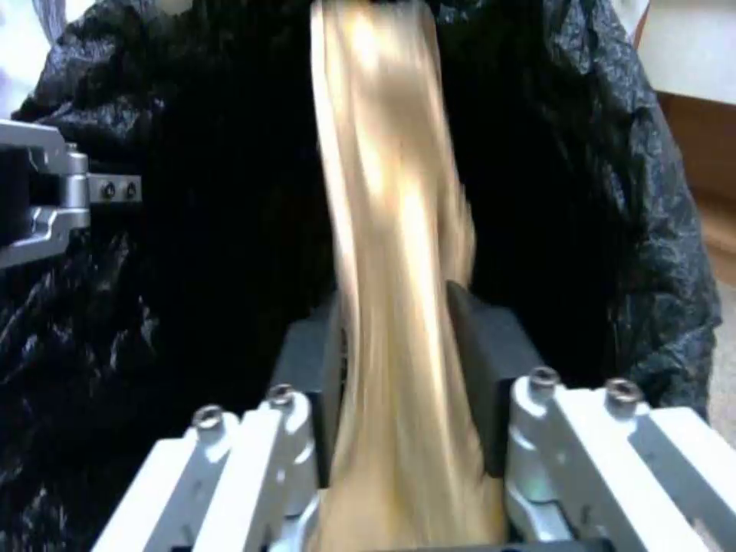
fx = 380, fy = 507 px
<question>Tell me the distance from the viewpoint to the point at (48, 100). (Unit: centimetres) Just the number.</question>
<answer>16.0</answer>
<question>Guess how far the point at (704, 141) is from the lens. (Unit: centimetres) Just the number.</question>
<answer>104.3</answer>
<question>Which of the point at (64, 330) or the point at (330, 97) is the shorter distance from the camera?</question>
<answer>point at (330, 97)</answer>
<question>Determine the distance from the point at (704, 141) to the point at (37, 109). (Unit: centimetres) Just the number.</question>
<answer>141.0</answer>
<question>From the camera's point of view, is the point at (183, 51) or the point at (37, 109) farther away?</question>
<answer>point at (183, 51)</answer>
